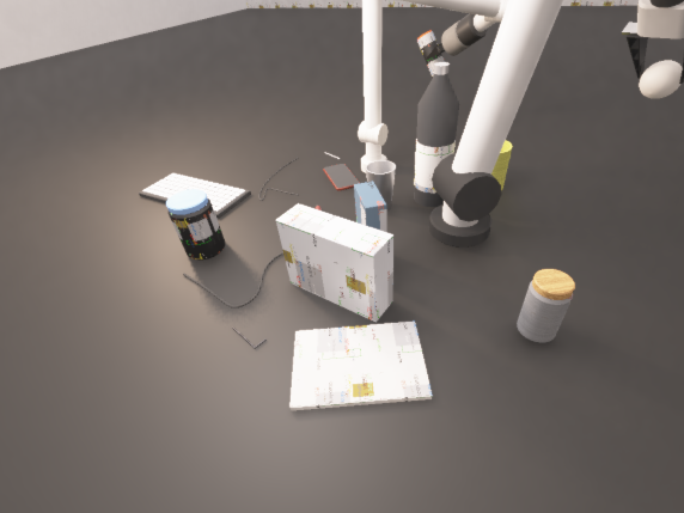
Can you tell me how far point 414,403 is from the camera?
1.768 feet

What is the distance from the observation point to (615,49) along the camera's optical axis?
75.74 inches

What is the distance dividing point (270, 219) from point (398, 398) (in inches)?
22.51

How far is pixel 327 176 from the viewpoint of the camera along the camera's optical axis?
110.4cm

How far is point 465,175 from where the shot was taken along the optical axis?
727 millimetres

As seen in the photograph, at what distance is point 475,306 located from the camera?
0.671m

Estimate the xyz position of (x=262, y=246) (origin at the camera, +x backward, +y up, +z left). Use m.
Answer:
(-0.865, 0.021, 0.180)

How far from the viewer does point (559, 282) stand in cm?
54.4

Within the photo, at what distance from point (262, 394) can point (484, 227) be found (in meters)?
0.548

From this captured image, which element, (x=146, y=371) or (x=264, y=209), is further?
(x=264, y=209)

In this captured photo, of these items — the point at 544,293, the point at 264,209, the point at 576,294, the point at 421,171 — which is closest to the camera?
the point at 544,293

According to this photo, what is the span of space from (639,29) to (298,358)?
0.810 meters

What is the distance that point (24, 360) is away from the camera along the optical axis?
667 millimetres

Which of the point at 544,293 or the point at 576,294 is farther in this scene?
the point at 576,294

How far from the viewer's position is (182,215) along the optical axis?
77.0cm

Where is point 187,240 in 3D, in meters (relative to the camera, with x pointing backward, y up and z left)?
(-0.808, 0.032, 0.326)

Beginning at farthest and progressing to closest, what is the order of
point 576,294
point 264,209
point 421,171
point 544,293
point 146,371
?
point 264,209 > point 421,171 > point 576,294 > point 146,371 > point 544,293

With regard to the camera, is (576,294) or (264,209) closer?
(576,294)

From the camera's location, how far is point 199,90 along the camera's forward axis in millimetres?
1918

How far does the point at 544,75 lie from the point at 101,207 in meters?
1.811

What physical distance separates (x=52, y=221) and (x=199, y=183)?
0.387 meters

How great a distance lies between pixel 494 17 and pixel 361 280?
2.747ft

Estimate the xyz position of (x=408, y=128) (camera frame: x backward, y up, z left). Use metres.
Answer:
(-1.333, 0.449, -0.234)
